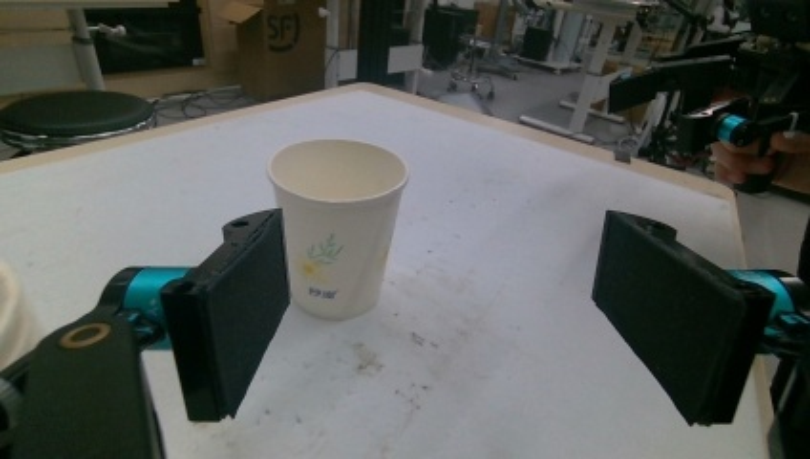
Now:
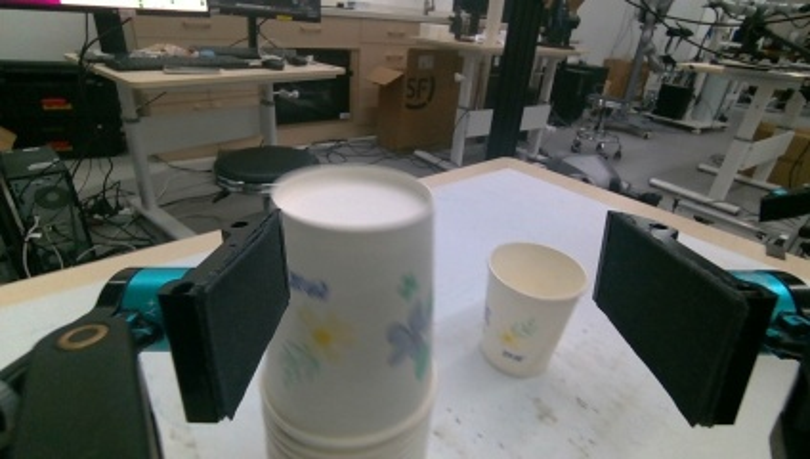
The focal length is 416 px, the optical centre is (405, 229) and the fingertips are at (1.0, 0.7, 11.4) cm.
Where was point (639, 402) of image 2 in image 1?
[487, 325]
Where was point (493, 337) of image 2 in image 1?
[294, 272]
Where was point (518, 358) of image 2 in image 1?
[329, 294]
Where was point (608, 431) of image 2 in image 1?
[447, 368]
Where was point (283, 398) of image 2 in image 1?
out of view
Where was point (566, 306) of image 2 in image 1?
[379, 211]
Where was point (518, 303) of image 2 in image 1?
[310, 216]
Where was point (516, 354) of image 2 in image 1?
[325, 290]
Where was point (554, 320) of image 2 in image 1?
[366, 232]
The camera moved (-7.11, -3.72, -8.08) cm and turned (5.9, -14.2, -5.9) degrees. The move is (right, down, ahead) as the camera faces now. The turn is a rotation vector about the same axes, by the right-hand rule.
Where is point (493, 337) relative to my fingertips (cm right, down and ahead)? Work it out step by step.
Same point in image 1: (294, 272)
Lens distortion: small
Without the rotation = (294, 272) rotated by (-5.9, 14.2, 5.9) degrees = (393, 308)
Parallax in x = 393 - 493 = -100 px
Pixels from centre = 393 - 405 = -12 px
Depth = (focal length · move right - pixels from centre · move ahead) / parallax = (416 · (-7.11) - (-12) · (-8.08)) / (-100) = (-2957.76 - 96.96) / (-100) = -3054.72 / (-100) = 30.5 cm
Right of the camera = (x - centre x) · depth / focal length = (493 - 405) · 30.5 / 416 = 6.5 cm
Down from the camera = (y - centre y) · depth / focal length = (337 - 229) · 30.5 / 416 = 7.9 cm
Offset = (right, down, depth) - fingertips = (6.5, 7.9, 30.5) - (1.0, 0.7, 11.4) = (5.5, 7.2, 19.1) cm
Would the fingertips close on that exact spot? no
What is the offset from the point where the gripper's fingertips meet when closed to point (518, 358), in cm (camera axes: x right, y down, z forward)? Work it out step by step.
Same point in image 1: (329, 294)
Lens distortion: small
Without the rotation = (329, 294) rotated by (-5.9, 14.2, 5.9) degrees = (424, 335)
Parallax in x = 424 - 518 = -94 px
Pixels from centre = 424 - 405 = 19 px
Depth = (focal length · move right - pixels from centre · move ahead) / parallax = (416 · (-7.11) - 19 · (-8.08)) / (-94) = (-2957.76 - (-153.52)) / (-94) = -2804.24 / (-94) = 29.8 cm
Right of the camera = (x - centre x) · depth / focal length = (518 - 405) · 29.8 / 416 = 8.1 cm
Down from the camera = (y - centre y) · depth / focal length = (358 - 229) · 29.8 / 416 = 9.2 cm
Offset = (right, down, depth) - fingertips = (8.1, 9.2, 29.8) - (1.0, 0.7, 11.4) = (7.1, 8.5, 18.4) cm
Would the fingertips close on that exact spot? no
